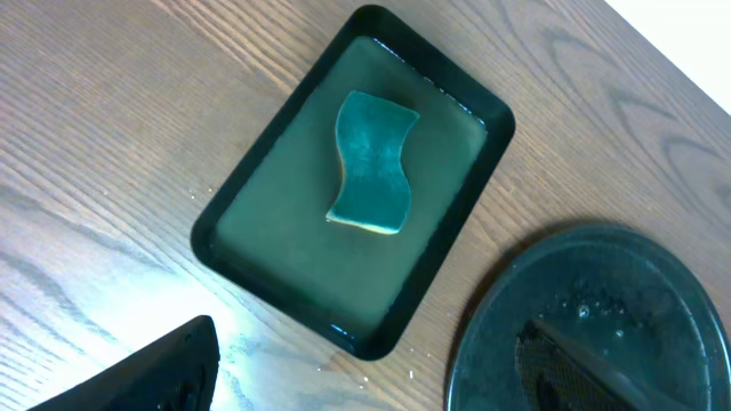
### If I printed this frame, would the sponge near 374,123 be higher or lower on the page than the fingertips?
Higher.

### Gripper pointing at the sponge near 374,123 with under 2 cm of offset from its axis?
Yes.

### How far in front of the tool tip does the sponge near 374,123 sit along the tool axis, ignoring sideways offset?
25.3 cm.

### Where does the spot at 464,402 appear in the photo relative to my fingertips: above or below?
Below.

